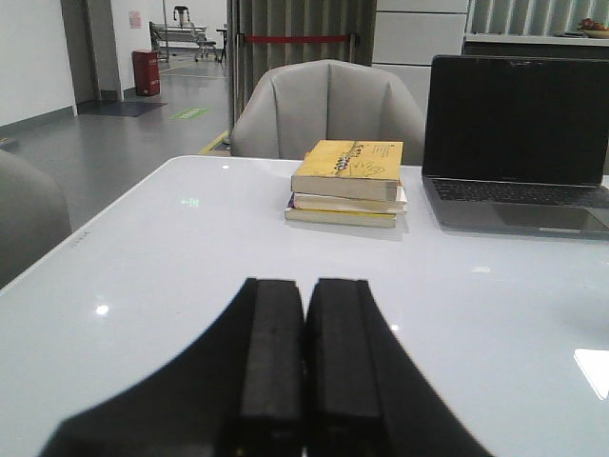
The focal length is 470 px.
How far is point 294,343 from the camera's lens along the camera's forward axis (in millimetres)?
88

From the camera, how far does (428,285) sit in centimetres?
50.2

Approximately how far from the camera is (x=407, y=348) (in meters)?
0.404

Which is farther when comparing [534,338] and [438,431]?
[534,338]

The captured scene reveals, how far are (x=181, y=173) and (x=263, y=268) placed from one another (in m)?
0.375

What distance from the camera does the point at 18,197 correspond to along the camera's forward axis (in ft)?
2.319

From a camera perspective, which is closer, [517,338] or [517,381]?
[517,381]

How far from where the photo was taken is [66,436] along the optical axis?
0.186 ft

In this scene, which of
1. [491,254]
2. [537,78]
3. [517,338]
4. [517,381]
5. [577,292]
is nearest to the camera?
[517,381]

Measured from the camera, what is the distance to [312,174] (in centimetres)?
64.3

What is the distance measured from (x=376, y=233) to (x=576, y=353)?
0.272 metres

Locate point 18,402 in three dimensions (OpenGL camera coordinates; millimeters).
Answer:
(-207, -141, -340)

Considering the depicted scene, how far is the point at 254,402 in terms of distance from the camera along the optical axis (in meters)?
0.072

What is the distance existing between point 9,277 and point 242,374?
0.753 metres

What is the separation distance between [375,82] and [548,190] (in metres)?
0.539

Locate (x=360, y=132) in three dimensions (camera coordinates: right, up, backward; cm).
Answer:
(13.8, 18.8, -117.7)

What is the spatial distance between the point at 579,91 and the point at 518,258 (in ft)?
1.244

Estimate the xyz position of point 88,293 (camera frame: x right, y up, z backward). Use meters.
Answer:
(-0.218, -0.087, -0.472)

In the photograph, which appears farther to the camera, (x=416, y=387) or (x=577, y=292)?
(x=577, y=292)

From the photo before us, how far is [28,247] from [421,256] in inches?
23.03

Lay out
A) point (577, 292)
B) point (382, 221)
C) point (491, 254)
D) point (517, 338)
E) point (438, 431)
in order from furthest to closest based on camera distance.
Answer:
point (382, 221)
point (491, 254)
point (577, 292)
point (517, 338)
point (438, 431)

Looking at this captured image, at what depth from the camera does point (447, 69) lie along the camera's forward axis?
78.2 centimetres

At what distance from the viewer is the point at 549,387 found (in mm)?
366
